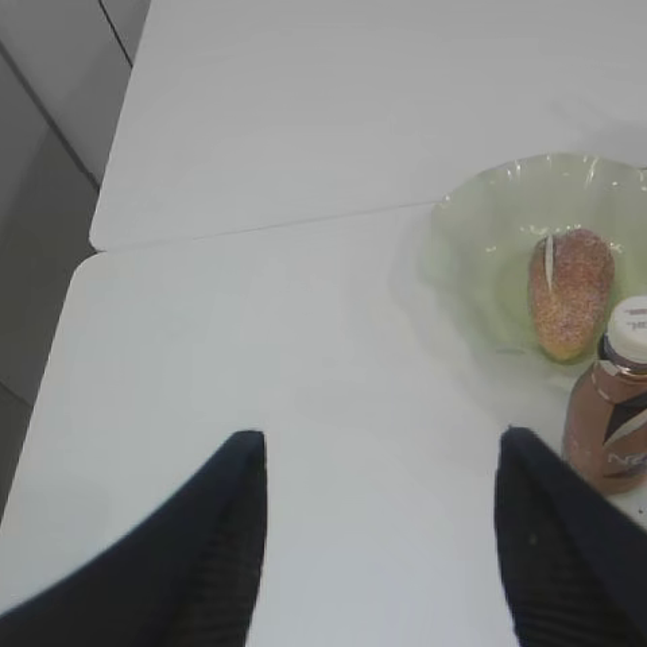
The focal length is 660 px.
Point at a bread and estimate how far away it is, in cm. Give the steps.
Location: (569, 290)
Opposite edges: (570, 229), (570, 361)
Size in the image = 361 − 229 = 132 px
Physical size ≈ 10.3 cm
Distance from the camera = focal length × physical size / size in the image = 660 × 10.3 / 132 = 51.5 cm
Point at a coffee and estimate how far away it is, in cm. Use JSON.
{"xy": [623, 396], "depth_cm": 35.5}
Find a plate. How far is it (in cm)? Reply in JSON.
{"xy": [475, 221], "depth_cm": 56.7}
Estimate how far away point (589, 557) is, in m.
0.078
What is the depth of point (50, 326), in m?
1.259
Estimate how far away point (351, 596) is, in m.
0.424
